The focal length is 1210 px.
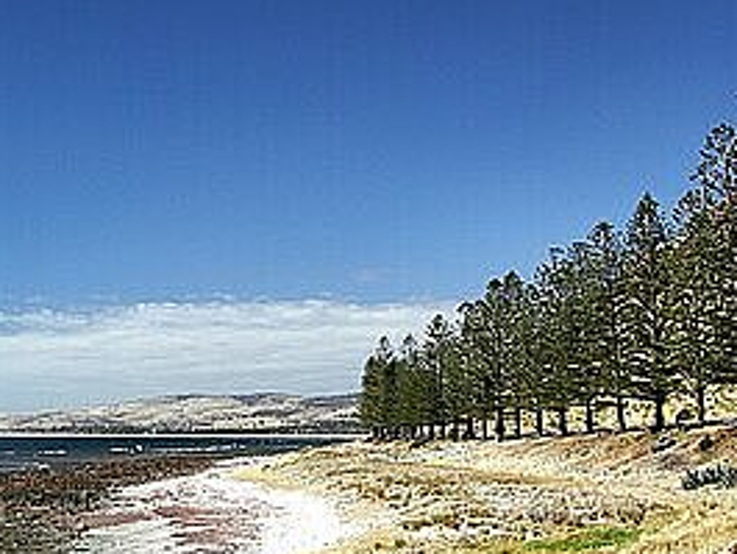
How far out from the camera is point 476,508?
114ft

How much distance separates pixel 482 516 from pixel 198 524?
37.2 feet

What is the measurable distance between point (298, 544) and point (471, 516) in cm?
463

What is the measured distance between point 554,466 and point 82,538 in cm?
2571

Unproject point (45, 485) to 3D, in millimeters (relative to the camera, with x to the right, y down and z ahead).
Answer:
(-17516, 11324, 65268)

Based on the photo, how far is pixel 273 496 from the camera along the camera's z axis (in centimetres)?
5229

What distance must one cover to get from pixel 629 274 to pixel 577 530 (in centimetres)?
3524

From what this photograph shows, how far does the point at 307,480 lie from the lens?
60.3 meters

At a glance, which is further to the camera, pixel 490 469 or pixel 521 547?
pixel 490 469

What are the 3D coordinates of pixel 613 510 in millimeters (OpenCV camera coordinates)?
(6196, 5930, 30924)

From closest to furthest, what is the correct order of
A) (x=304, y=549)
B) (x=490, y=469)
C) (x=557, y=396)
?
(x=304, y=549) < (x=490, y=469) < (x=557, y=396)

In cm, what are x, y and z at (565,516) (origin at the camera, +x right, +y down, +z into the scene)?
(494, 601, 3056)

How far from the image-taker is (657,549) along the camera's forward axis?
61.6ft

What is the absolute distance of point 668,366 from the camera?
56.2 metres

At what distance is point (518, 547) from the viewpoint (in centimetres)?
2400

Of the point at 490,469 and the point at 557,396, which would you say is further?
the point at 557,396

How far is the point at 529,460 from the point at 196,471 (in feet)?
90.0

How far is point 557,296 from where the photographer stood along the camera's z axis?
7298 centimetres

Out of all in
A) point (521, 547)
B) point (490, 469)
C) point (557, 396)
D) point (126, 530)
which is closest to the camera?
point (521, 547)

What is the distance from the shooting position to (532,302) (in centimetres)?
7808

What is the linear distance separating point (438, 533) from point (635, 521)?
458cm

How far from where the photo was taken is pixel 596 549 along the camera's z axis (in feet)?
72.8
